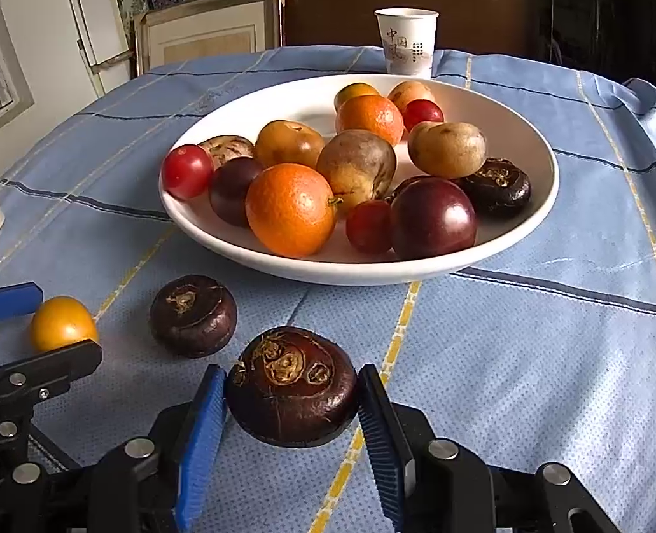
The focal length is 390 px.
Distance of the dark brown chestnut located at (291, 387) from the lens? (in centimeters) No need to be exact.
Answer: roughly 11 cm
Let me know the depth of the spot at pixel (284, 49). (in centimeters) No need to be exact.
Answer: roughly 55 cm
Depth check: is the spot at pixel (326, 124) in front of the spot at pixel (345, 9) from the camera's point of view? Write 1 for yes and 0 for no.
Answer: 1
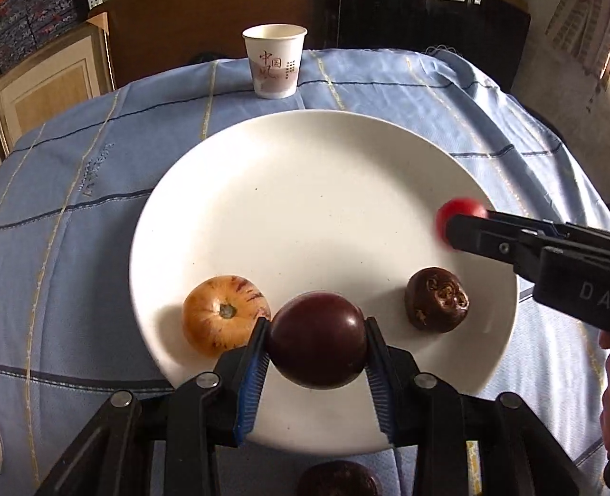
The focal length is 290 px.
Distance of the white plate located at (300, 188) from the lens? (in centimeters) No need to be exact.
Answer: roughly 23 cm
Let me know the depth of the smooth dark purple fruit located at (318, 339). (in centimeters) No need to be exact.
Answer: roughly 9 cm
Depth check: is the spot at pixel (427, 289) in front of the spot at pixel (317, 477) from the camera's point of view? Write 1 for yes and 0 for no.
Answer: 0
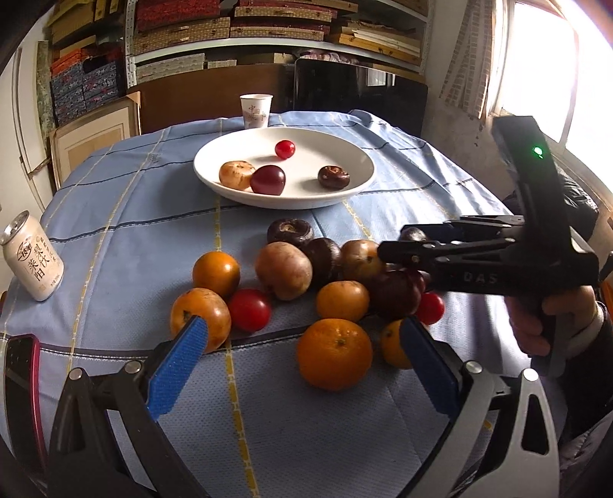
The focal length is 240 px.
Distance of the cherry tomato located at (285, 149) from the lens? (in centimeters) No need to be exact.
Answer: roughly 34 cm
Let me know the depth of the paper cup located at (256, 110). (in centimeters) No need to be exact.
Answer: roughly 43 cm
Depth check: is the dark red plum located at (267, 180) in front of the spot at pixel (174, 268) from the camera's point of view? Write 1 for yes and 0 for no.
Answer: 0
